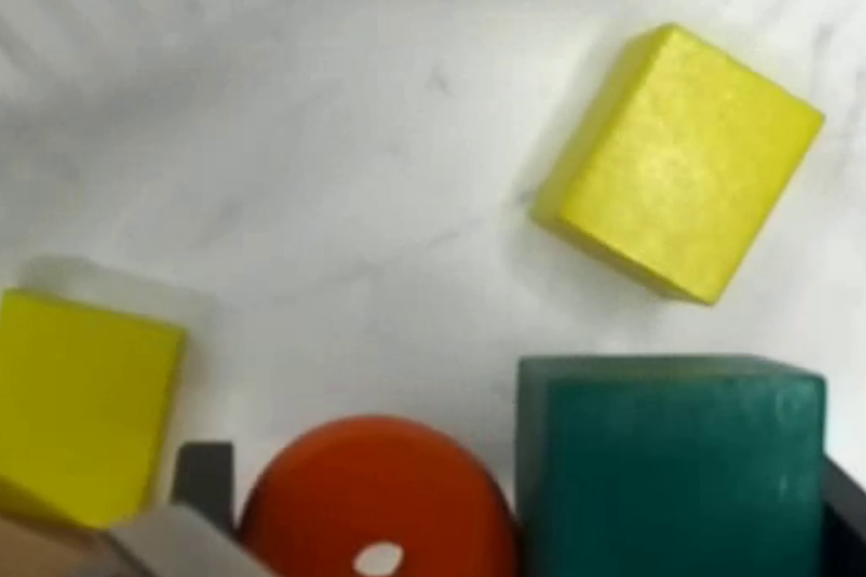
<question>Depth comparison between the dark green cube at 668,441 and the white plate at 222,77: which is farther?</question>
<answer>white plate</answer>
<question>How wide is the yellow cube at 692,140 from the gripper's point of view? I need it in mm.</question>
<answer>30</answer>
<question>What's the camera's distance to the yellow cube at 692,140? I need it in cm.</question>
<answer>17.5</answer>
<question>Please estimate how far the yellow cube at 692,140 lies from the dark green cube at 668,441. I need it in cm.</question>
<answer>5.6</answer>
